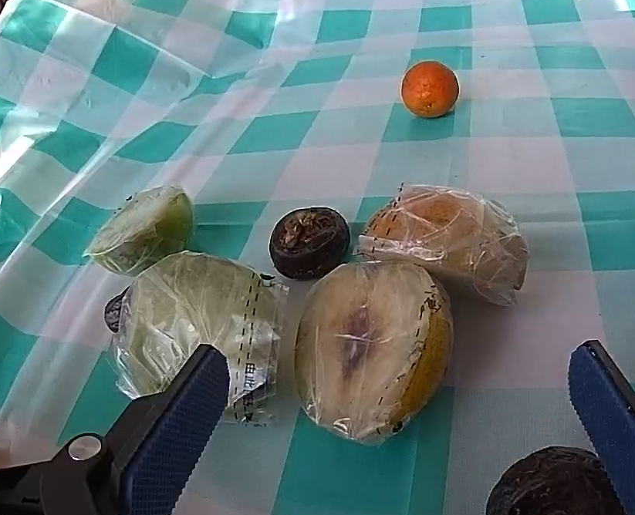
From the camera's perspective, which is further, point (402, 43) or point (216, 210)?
point (402, 43)

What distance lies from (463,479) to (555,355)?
0.192ft

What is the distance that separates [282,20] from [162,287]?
442mm

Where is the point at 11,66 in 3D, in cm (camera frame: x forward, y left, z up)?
(36.1, 30.3, 17.0)

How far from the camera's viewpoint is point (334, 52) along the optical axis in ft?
1.464

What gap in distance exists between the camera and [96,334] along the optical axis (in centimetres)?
23.1

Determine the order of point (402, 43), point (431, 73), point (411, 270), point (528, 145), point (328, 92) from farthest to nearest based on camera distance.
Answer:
point (402, 43), point (328, 92), point (431, 73), point (528, 145), point (411, 270)

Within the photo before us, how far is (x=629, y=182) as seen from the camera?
8.17 inches

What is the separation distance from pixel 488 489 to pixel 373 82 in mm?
322

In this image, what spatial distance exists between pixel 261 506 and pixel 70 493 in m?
0.097

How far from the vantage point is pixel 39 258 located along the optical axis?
0.283 metres

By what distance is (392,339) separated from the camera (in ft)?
0.467

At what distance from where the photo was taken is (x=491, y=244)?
0.140m

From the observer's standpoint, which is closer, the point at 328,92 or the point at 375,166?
the point at 375,166

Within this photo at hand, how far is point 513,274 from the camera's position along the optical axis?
0.141 metres

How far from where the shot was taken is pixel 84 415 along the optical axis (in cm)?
19.4

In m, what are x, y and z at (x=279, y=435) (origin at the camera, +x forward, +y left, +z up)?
(0.166, 0.015, -0.065)

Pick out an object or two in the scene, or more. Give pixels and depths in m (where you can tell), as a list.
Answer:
- wrapped cut fruit [370,348]: 0.147 m
- dark round fruit [555,514]
